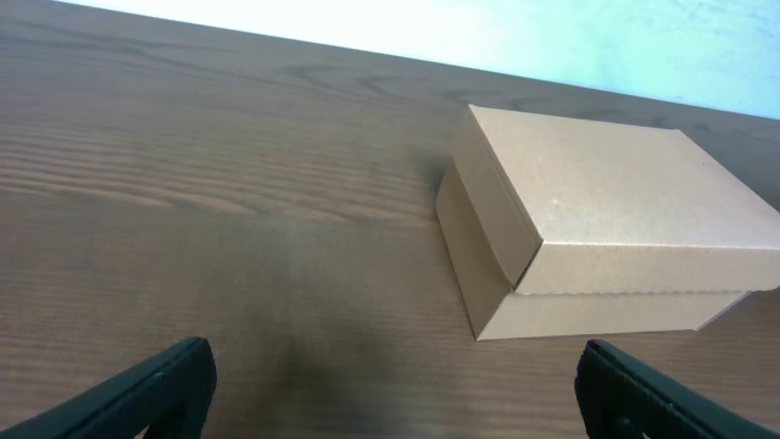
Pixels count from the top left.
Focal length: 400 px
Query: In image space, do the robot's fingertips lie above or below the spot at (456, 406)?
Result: Above.
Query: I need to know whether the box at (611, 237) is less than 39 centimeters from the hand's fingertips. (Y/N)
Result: Y.
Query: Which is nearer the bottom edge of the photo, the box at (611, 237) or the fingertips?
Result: The fingertips.
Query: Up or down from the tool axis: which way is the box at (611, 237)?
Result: Down.
